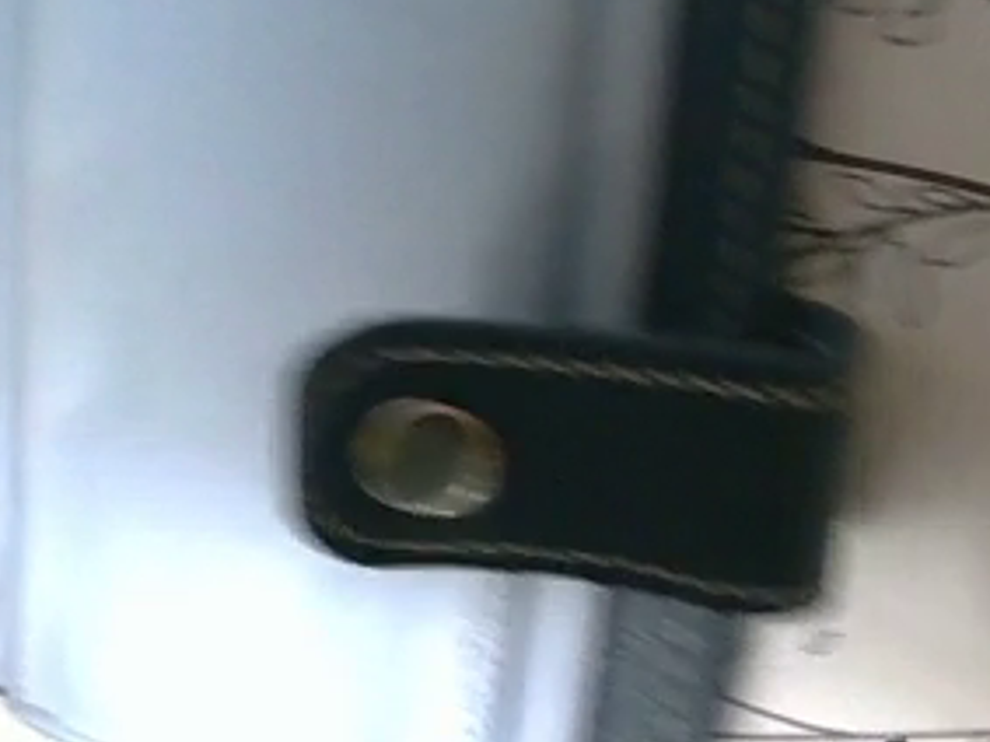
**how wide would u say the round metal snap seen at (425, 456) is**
12 mm

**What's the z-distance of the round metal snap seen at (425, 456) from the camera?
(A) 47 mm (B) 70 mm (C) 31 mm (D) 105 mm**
D

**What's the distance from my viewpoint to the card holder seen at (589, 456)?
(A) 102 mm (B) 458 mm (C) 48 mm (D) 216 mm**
A

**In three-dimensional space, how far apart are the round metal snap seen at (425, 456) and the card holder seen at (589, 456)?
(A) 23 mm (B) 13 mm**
B

